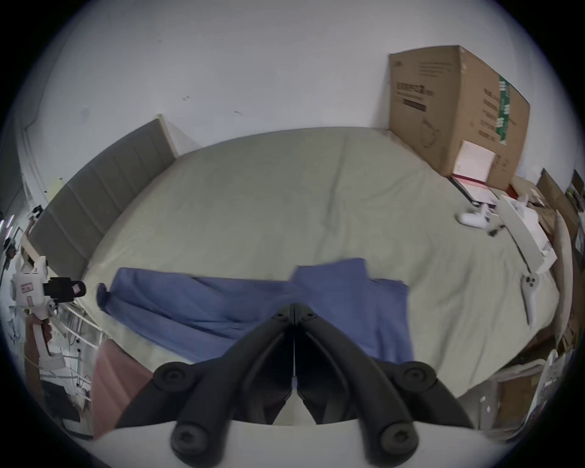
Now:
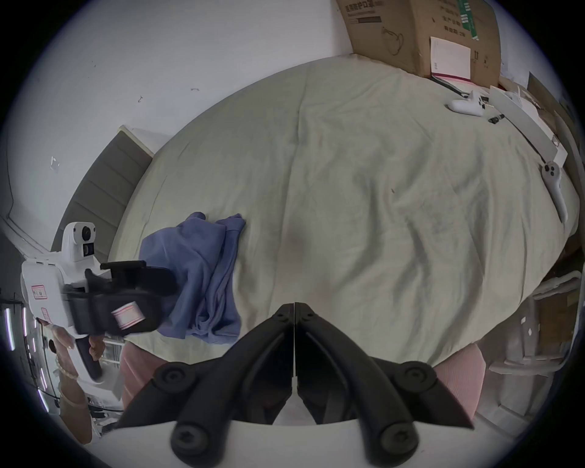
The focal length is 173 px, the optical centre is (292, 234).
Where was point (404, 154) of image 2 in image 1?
[409, 266]
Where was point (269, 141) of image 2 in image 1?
[302, 213]
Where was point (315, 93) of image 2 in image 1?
[350, 174]
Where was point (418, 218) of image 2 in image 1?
[404, 322]
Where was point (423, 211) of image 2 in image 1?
[408, 318]
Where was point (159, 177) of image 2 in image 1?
[180, 188]
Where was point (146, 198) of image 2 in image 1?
[161, 202]
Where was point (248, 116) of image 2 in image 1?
[285, 171]
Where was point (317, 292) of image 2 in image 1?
hidden
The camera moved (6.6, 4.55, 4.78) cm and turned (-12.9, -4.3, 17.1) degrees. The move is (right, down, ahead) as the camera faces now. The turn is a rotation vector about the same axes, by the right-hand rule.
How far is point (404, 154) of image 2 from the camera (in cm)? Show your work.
Same point in image 1: (409, 266)
Lens distortion: too large to triangulate
Depth by eye ≈ 18.9 cm
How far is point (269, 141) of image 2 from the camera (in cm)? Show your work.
Same point in image 1: (302, 213)
Lens distortion: too large to triangulate
Depth by eye ≈ 30.2 cm
